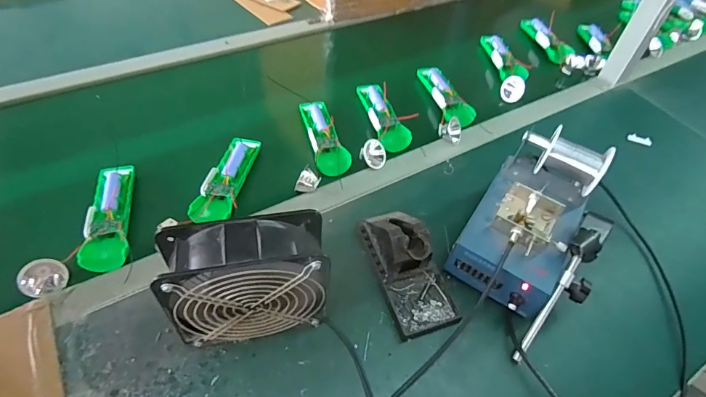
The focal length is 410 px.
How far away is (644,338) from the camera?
50.8 cm

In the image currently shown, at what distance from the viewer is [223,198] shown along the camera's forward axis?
0.547 meters

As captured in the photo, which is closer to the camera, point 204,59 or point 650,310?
point 650,310

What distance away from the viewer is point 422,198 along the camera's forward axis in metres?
0.592

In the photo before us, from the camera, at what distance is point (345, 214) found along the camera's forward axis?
55.6 centimetres

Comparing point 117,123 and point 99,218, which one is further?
point 117,123

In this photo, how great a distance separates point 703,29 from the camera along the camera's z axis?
0.887 m

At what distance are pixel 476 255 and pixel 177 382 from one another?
13.13 inches

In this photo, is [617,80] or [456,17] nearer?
[617,80]

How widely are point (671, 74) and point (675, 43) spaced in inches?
4.54

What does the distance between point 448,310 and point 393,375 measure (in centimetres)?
9.7

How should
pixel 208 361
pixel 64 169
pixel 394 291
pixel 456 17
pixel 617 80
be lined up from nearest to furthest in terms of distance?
pixel 208 361
pixel 394 291
pixel 64 169
pixel 617 80
pixel 456 17

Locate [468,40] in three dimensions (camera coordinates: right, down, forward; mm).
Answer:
(291, -396, 1039)

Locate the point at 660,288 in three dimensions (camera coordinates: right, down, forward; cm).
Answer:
(38.4, 11.2, 51.7)

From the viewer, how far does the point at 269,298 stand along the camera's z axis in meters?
0.375

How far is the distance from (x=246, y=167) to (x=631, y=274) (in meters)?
0.545

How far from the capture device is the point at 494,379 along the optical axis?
438mm

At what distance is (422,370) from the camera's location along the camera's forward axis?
0.436 meters

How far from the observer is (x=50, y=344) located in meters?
0.405

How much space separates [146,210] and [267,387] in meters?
0.282

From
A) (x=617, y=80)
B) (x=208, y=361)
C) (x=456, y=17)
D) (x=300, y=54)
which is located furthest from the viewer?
(x=456, y=17)

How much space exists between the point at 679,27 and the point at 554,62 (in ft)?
1.117

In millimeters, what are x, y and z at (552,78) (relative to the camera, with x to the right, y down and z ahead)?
(395, -237, 820)
